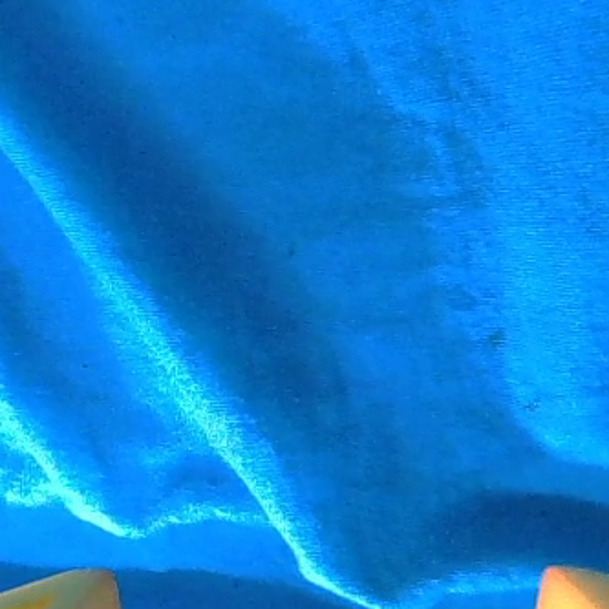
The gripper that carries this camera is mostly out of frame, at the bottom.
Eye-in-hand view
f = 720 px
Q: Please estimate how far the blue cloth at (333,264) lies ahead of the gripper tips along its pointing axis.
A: 2.3 in.
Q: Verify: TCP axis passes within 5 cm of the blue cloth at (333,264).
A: Yes.
